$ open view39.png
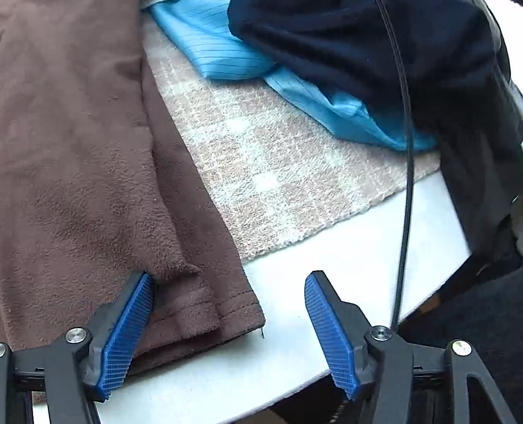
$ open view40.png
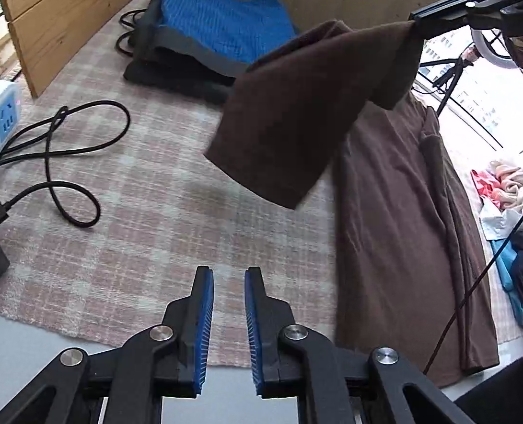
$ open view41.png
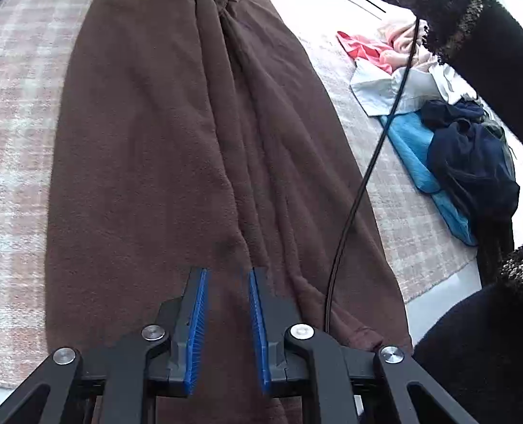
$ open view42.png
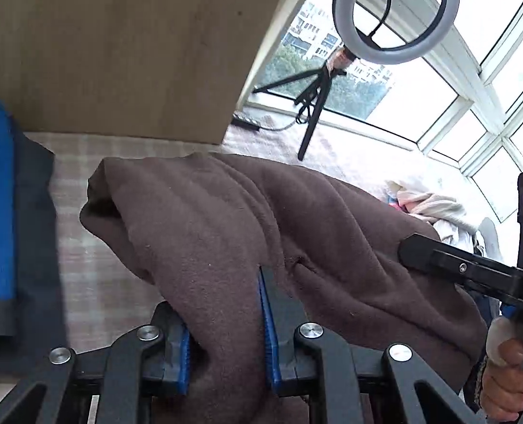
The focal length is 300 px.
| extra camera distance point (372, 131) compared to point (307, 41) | 29.3 cm |
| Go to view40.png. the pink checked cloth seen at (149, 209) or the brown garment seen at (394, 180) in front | The pink checked cloth |
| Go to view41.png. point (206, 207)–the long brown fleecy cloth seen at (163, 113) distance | 5.9 cm |
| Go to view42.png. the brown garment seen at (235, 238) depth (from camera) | 10.4 cm |
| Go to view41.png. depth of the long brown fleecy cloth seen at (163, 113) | 15.3 cm |
